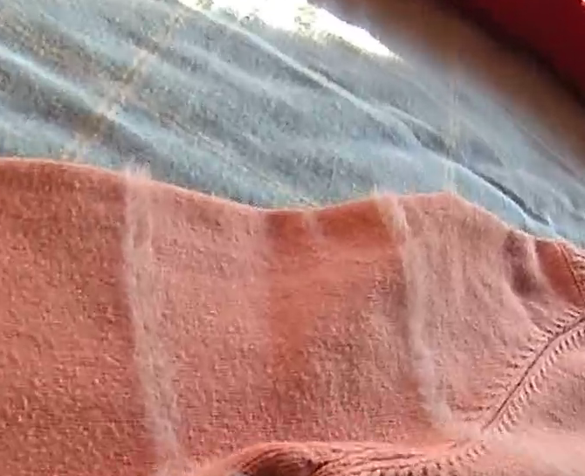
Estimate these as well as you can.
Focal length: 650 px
**Say the depth of the surface at (15,328).**
about 15.8 centimetres

**Distance of the surface at (161,401) relative to the surface at (252,138)?**
about 13.5 centimetres

**Which object, the surface at (222,28) or the surface at (252,138), has more distance to the camera?**
the surface at (222,28)

**How far from the camera would you say the surface at (325,161) is?**
about 28.4 centimetres

**Give me the range from the camera to the surface at (53,6).**
about 26.0 centimetres

**distance from camera to the surface at (161,401)?**
about 16.5 centimetres

**How far is the surface at (446,3) from me, looking through this camera?**
about 49.0 centimetres

**Say how far the surface at (325,161) is from the surface at (222,28).**
about 9.0 centimetres

